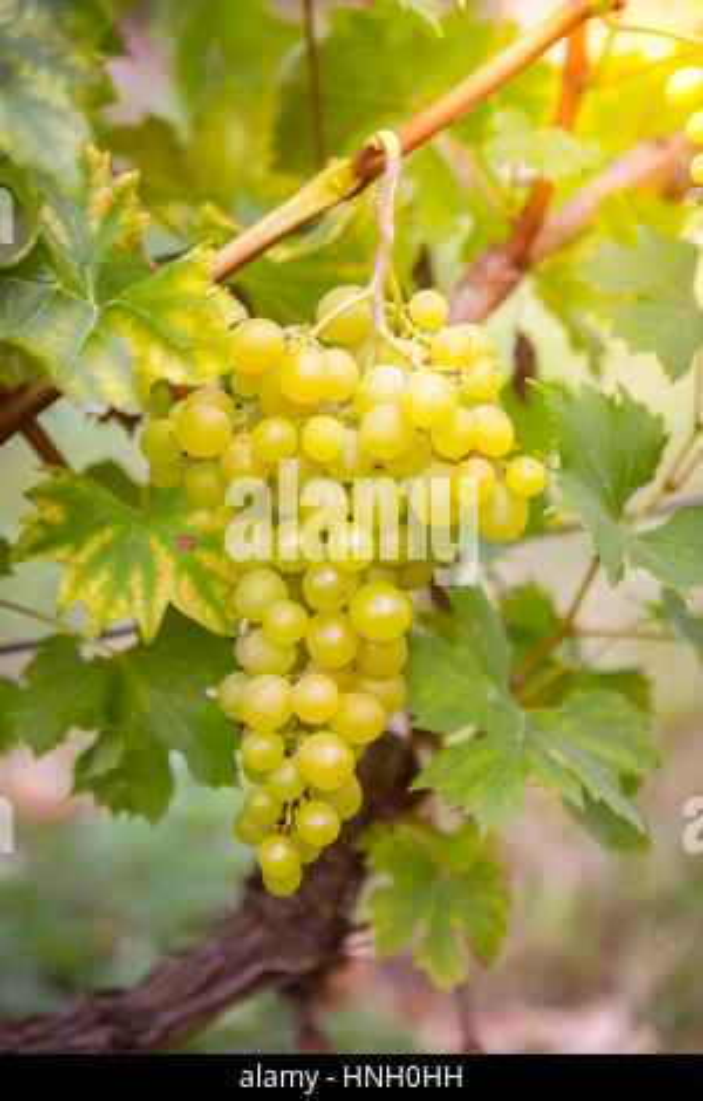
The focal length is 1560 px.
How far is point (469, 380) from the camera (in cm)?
46.1
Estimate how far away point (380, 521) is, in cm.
45.8
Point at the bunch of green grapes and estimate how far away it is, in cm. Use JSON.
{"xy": [357, 551], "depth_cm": 44.9}
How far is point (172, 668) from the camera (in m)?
0.577
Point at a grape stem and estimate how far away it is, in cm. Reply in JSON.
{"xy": [385, 228], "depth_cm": 44.5}
